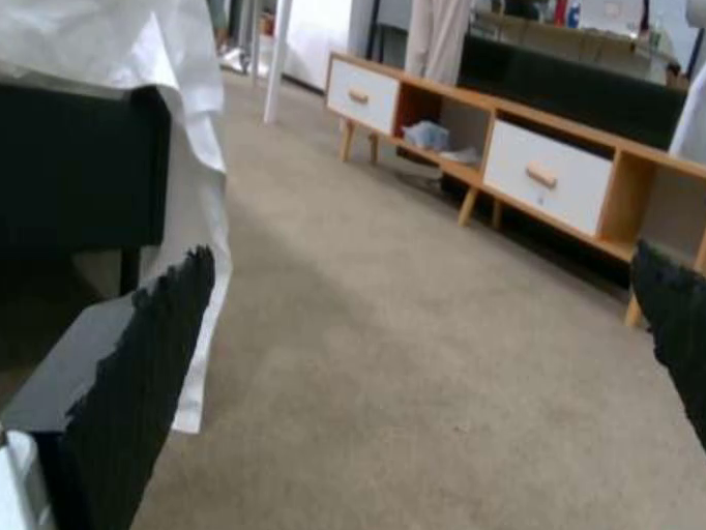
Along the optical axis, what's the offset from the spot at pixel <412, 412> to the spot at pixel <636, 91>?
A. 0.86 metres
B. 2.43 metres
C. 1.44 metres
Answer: A
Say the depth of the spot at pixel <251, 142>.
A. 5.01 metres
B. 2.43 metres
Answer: B
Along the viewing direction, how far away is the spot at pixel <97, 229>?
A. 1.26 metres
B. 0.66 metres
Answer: B
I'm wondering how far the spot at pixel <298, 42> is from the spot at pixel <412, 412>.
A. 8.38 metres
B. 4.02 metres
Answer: B
